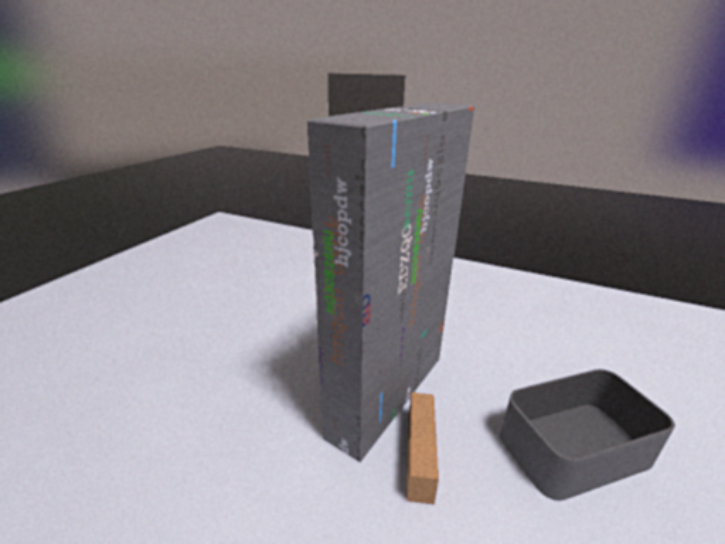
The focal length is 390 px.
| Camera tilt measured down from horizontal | 28° |
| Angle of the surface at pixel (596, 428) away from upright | 90° |
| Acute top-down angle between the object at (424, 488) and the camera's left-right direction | 83° |
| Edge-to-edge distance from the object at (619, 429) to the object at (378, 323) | 6.6 centimeters |
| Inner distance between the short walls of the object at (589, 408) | 8.6 centimeters |
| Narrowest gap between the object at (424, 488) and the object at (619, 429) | 4.7 centimeters |
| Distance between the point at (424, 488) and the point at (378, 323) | 9.7 centimeters |
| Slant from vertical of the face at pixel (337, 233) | 0° |
